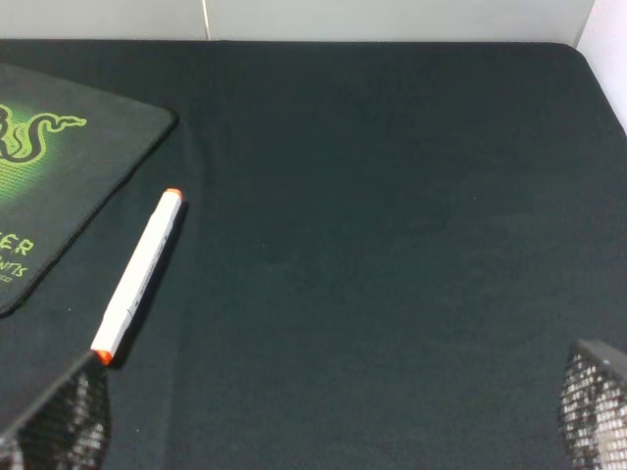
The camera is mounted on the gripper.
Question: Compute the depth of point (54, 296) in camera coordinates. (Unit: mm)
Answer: I'd say 422 mm.

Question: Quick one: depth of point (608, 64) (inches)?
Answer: Maybe 22.9 in.

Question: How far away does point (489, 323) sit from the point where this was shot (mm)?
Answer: 406 mm, roughly.

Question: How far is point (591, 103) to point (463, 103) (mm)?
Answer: Roughly 119 mm.

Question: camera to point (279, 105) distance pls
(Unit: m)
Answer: The depth is 0.559 m.

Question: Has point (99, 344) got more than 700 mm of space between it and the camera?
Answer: no

